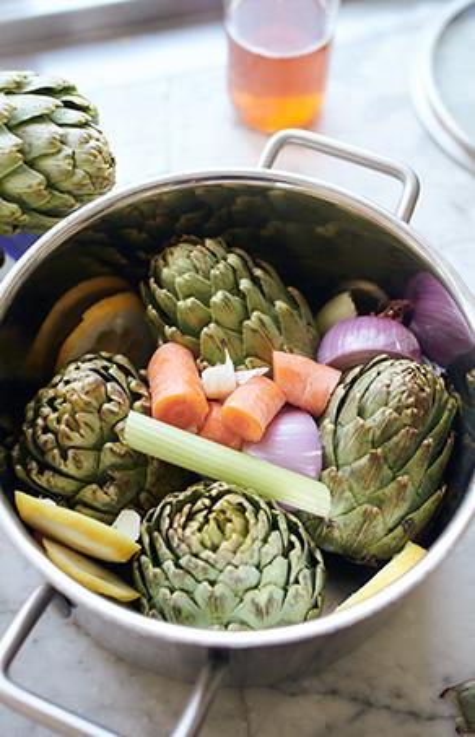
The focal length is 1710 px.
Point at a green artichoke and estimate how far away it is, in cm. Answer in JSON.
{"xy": [383, 457], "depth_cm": 86.7}
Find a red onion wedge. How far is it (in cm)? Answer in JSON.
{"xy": [366, 342], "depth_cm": 93.3}
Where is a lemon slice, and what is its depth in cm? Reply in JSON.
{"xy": [75, 529], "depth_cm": 85.9}
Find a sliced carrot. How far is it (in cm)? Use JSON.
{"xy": [176, 388], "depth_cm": 89.8}
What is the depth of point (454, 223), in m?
1.090
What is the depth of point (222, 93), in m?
1.156
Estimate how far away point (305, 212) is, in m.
0.932
